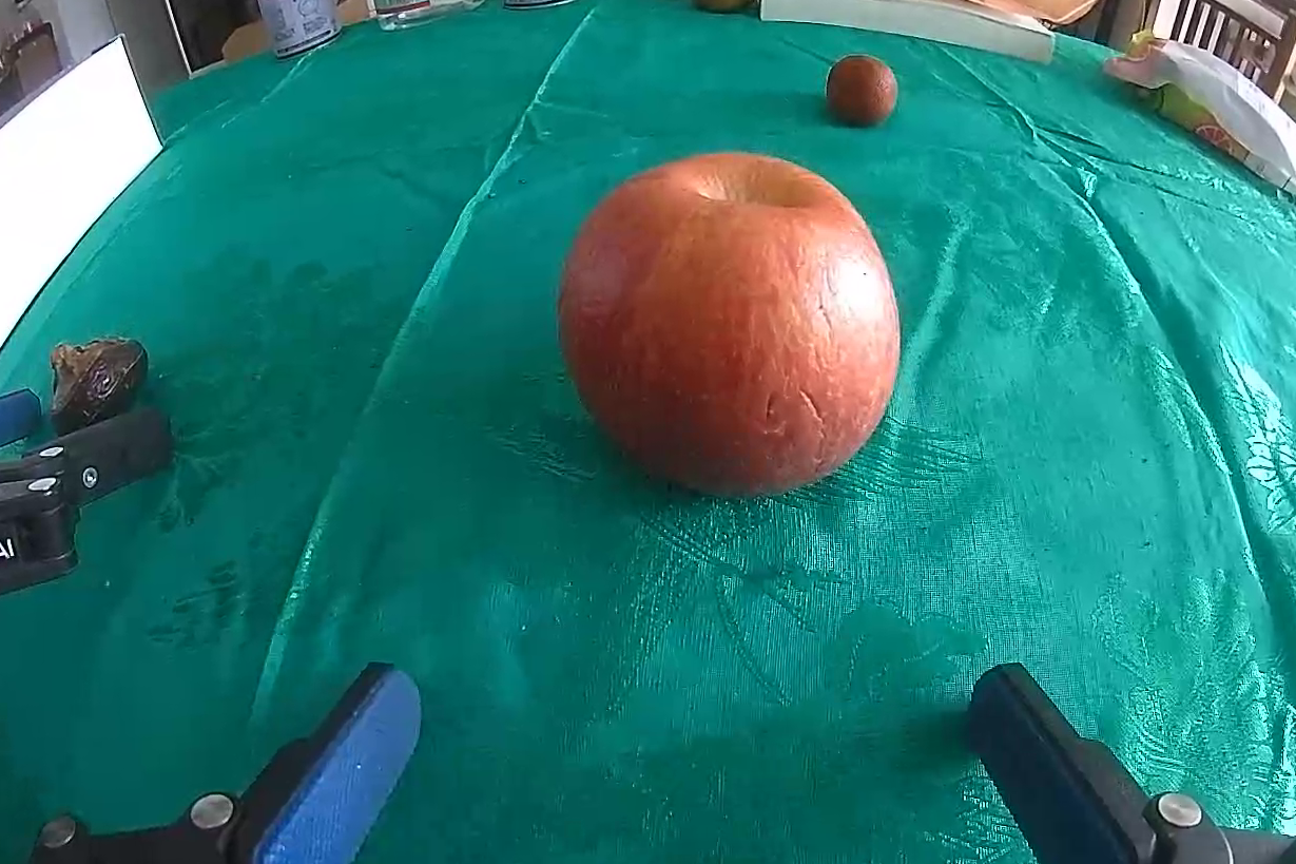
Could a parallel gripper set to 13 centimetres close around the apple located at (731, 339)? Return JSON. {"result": true}
